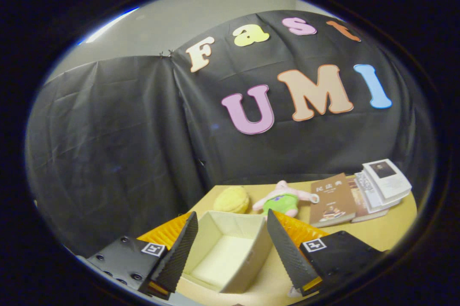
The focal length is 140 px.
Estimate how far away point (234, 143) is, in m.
0.93
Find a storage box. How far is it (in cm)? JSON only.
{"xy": [225, 252], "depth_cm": 36.3}
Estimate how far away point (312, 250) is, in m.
0.06
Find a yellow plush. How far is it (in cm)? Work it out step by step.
Position in the image: (232, 199)
Endpoints: (216, 197), (250, 200)
Size in the image = sqrt((250 - 216)**2 + (200 - 197)**2) = 34 px
Actual size ~ 14.4 cm
Distance = focal length * actual size / size in the image = 140 * 14.4 / 34 = 59.3 cm
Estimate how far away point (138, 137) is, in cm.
69.2
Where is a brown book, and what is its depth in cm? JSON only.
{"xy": [333, 199], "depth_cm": 38.7}
